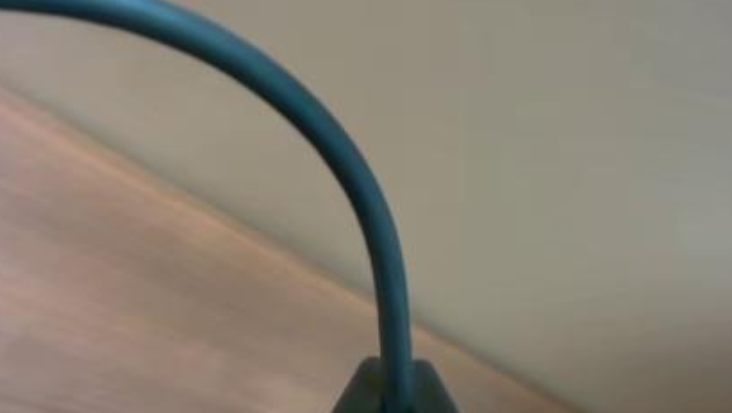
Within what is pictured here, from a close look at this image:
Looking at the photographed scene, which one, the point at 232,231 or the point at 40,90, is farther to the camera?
the point at 232,231

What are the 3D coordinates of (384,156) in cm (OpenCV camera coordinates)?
(1.8, -4.7, 54.3)

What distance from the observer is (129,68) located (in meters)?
0.49

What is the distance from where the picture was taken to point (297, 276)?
65.5 centimetres

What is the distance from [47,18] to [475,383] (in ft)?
2.03

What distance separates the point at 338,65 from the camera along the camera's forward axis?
47.3cm

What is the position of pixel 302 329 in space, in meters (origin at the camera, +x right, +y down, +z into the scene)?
(-0.066, 0.129, 0.621)

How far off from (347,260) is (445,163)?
0.601ft

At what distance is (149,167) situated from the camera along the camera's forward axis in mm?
577

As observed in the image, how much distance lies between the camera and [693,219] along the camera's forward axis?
57.0cm

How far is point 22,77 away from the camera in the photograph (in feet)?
1.67

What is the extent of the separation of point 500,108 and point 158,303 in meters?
0.35

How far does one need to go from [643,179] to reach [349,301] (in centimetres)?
34.9

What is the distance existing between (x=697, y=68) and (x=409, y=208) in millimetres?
289

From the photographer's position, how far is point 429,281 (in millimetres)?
681

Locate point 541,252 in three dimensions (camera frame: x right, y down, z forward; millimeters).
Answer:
(194, 51, 629)

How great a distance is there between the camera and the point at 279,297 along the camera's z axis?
62.4 centimetres

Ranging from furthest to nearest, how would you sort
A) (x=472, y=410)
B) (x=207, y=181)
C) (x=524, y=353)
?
(x=524, y=353) > (x=472, y=410) > (x=207, y=181)

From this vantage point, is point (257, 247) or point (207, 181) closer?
point (207, 181)

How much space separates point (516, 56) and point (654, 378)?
0.59 metres

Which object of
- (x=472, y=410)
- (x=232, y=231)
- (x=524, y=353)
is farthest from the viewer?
(x=524, y=353)

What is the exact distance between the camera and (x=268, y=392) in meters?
0.56

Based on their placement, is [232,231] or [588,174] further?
[232,231]
